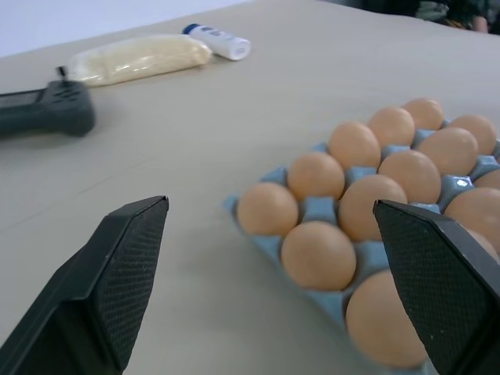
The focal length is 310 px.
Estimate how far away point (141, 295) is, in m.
0.08
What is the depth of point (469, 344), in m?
0.06
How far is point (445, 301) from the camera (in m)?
0.07
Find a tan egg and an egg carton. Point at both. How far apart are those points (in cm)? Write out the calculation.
Tan egg: at (318, 255), depth ≈ 16.2 cm
Egg carton: at (316, 208), depth ≈ 19.3 cm
Difference across the image ≈ 2.3 cm
Depth difference = 19.3 - 16.2 = 3.1 cm
Straight-line distance = √(difference across the image² + depth difference²) = √(2.3² + 3.1²) = 3.9 cm
